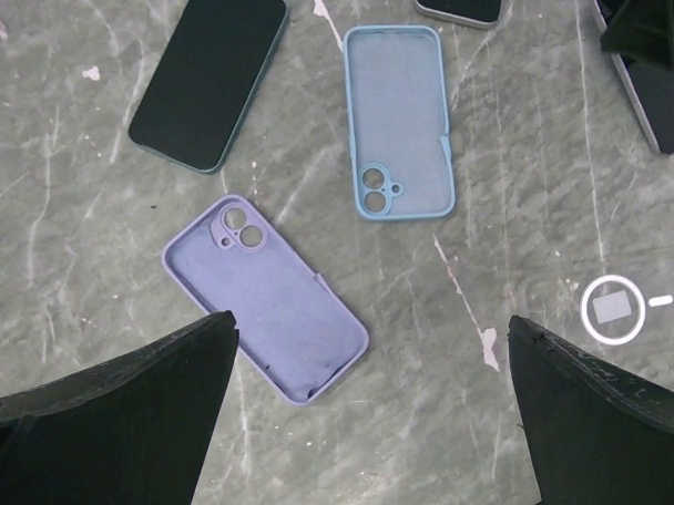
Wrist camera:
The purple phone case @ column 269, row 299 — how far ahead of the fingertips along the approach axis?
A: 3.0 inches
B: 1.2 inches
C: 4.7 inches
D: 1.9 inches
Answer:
C
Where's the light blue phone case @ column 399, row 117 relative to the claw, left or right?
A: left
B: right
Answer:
B
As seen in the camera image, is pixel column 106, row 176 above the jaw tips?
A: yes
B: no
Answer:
A
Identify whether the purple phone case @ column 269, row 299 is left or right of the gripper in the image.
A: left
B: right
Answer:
A
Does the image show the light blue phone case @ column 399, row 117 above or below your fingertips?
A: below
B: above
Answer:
B
